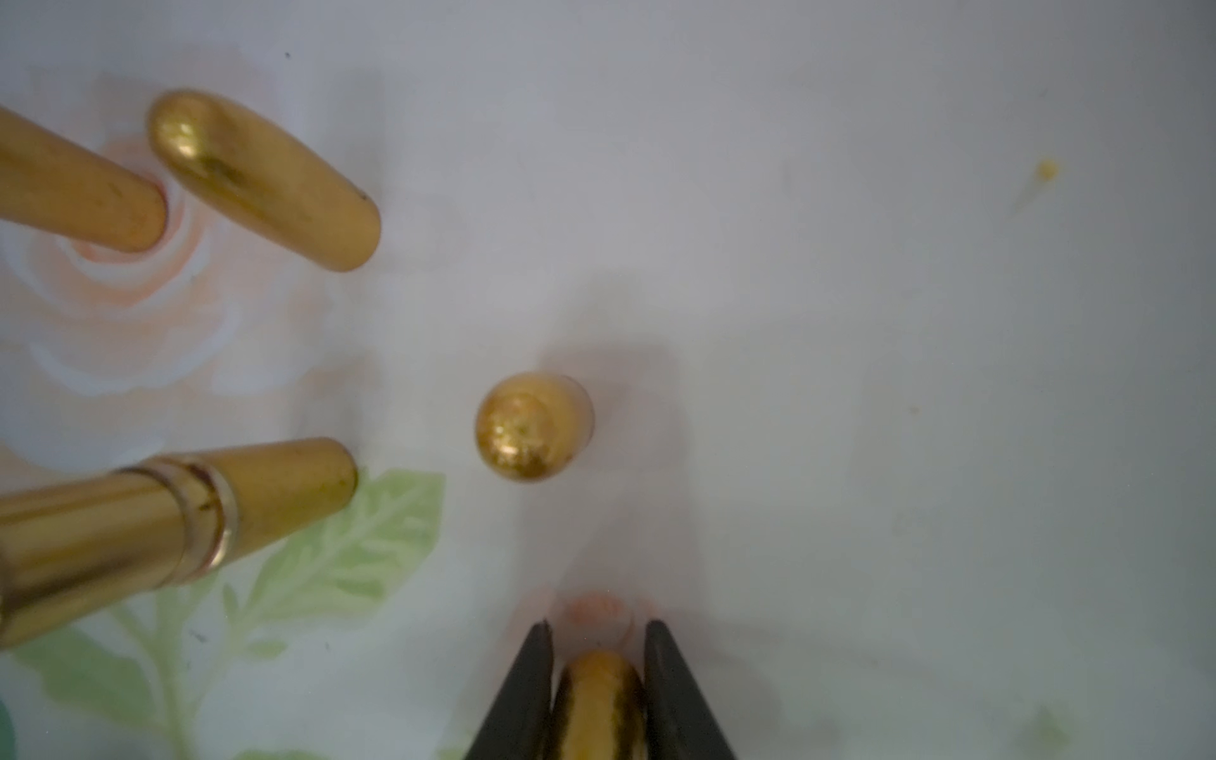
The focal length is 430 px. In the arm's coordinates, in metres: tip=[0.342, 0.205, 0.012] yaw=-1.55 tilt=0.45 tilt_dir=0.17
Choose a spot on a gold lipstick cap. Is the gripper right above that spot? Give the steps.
Gold lipstick cap: at (600, 703)
Spot straight below the gripper: (599, 639)
Gap right in the picture ≈ 0.002 m
Gap up in the picture ≈ -0.002 m
Picture right, in the arm's axes = (cos(yaw), sin(yaw)) = (cos(-1.55), sin(-1.55)) = (0.021, -1.000)
Picture up, in the arm's axes = (-sin(yaw), cos(yaw)) = (1.000, 0.021)
Move = gap right × picture right + gap up × picture up = 0.002 × (0.021, -1.000) + (-0.002) × (1.000, 0.021) = (-0.002, -0.002) m
New position = tip + move = (0.342, 0.205) + (-0.002, -0.002) = (0.340, 0.203) m
Distance to move = √((-0.002)² + (-0.002)²) = 0.003 m
Lined up (within 0.02 m)? 0.003 < 0.02, so yes
